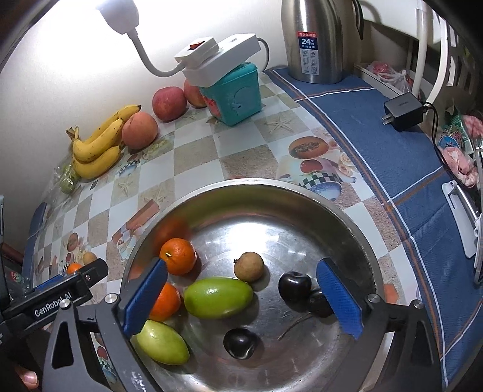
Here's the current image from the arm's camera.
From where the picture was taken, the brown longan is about 14 cm away.
